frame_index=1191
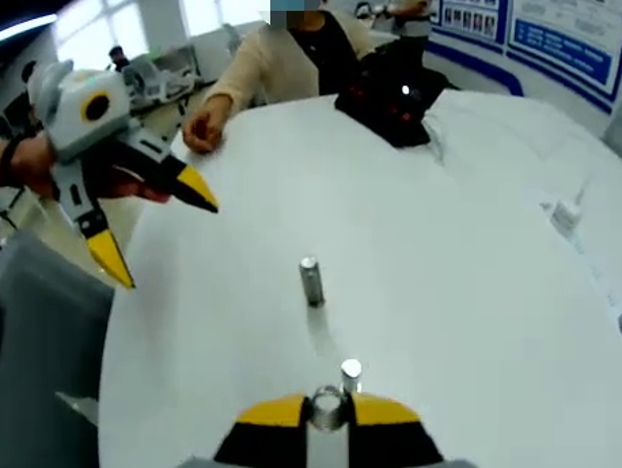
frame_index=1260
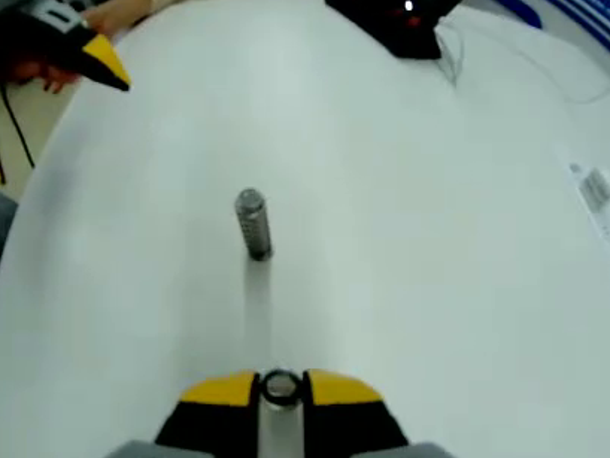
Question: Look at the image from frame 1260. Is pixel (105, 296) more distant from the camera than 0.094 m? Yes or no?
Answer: Yes.

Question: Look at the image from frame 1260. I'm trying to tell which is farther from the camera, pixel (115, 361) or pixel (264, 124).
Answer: Pixel (264, 124).

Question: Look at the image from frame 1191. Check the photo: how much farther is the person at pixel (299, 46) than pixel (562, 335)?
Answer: About 0.445 m.

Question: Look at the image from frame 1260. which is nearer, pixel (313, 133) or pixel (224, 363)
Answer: Pixel (224, 363) is the nearer one.

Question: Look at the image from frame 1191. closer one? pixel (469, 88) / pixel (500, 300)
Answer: Pixel (500, 300) is in front.

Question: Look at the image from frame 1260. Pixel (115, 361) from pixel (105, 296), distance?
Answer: I'd say 0.046 m.

